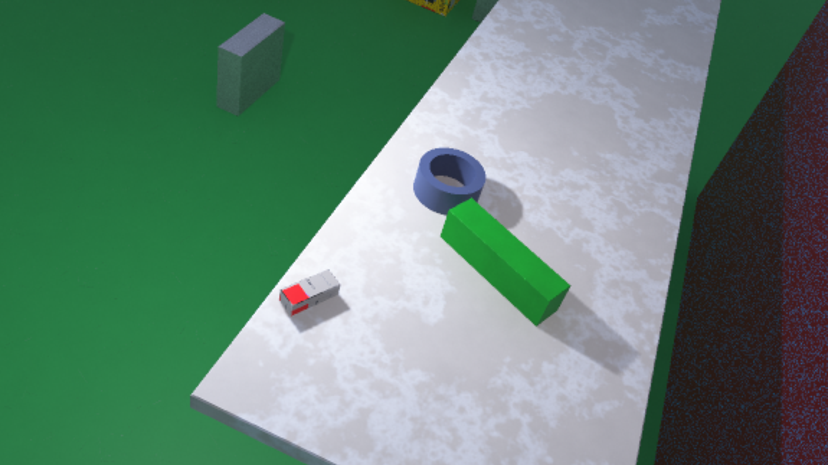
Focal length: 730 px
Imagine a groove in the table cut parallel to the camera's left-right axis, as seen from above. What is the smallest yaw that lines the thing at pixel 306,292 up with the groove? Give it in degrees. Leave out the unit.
38
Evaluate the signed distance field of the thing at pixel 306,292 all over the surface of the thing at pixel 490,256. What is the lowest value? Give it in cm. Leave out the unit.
19.6
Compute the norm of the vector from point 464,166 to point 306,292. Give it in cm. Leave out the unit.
36.5
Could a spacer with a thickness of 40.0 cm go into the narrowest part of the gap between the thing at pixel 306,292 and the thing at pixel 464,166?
no
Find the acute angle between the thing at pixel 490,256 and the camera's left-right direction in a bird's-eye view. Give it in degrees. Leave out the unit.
48
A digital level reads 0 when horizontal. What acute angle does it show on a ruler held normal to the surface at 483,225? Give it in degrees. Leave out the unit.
90
